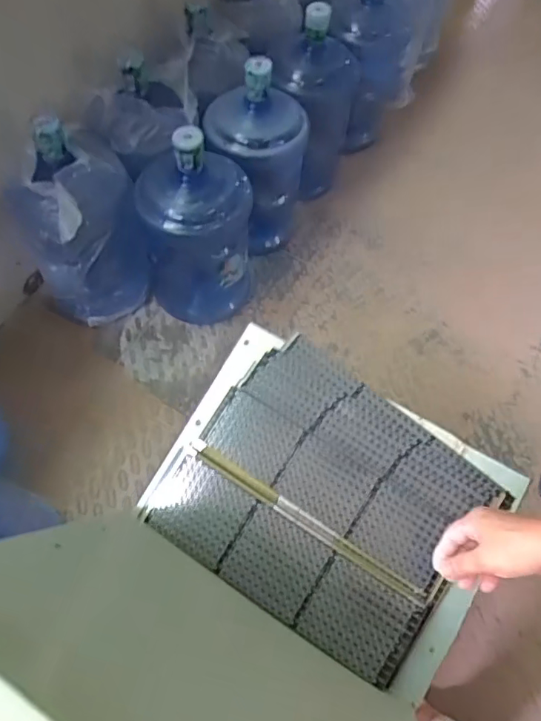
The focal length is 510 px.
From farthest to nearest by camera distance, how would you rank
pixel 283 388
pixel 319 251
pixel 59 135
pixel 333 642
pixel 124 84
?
1. pixel 319 251
2. pixel 124 84
3. pixel 59 135
4. pixel 283 388
5. pixel 333 642

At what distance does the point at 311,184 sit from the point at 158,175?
0.645 m

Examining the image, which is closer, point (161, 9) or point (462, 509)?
point (462, 509)

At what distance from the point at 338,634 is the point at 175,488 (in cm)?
26.0

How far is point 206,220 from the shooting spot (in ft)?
3.483

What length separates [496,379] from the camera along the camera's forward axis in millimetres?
1334

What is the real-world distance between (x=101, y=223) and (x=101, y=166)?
0.121 m

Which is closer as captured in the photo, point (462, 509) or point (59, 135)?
point (462, 509)

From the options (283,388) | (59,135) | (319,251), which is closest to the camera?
(283,388)

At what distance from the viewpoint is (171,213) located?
3.437ft

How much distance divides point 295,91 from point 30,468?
3.836ft

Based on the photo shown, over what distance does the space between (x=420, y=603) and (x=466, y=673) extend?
0.568 meters

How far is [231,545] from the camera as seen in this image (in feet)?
2.044

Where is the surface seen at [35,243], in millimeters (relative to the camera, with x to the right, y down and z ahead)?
(-505, -251, 1090)

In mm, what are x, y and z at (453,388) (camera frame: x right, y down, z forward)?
(472, 72, 1308)

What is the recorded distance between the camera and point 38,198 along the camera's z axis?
1.046 meters

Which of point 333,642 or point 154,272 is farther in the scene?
point 154,272

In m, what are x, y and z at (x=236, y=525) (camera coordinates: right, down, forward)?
(-0.043, 0.204, 0.627)

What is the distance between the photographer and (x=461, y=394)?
1295 millimetres

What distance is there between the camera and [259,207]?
140.9cm

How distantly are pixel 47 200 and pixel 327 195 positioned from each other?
90.7 centimetres

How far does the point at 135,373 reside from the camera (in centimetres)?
128.4

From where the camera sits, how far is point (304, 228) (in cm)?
156.9
